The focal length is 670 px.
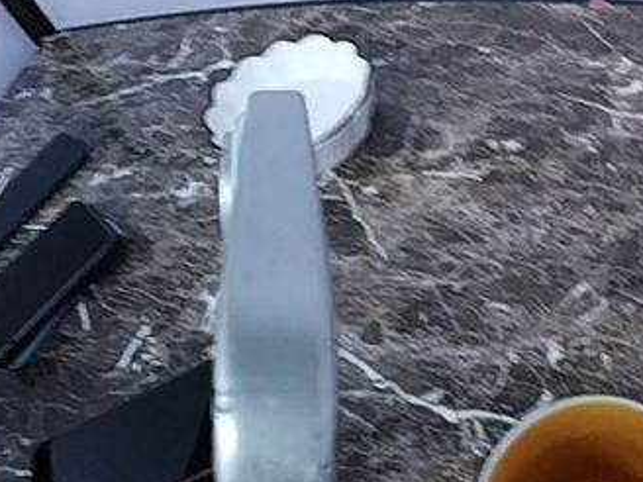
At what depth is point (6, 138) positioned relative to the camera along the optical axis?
72.8cm

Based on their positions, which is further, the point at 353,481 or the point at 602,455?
the point at 353,481

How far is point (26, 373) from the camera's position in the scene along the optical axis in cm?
50.0

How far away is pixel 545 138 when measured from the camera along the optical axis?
1.517 feet

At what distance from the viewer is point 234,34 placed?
0.673 metres

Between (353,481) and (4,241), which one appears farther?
(4,241)

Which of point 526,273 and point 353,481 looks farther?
point 526,273

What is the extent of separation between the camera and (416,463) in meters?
0.362

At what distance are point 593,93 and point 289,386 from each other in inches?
19.11

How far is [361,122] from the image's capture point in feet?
1.634

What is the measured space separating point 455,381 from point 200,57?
0.442 m

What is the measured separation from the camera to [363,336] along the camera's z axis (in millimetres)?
422

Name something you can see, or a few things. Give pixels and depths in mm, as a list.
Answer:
- phone [273, 388]: 49 mm

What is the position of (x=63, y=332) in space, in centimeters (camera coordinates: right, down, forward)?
(-20.8, 7.3, 51.2)

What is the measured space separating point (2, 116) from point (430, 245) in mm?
586

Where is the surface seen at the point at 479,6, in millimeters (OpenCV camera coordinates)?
(143, -210, 570)

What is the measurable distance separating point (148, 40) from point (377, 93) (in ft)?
1.064

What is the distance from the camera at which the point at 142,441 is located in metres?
0.404
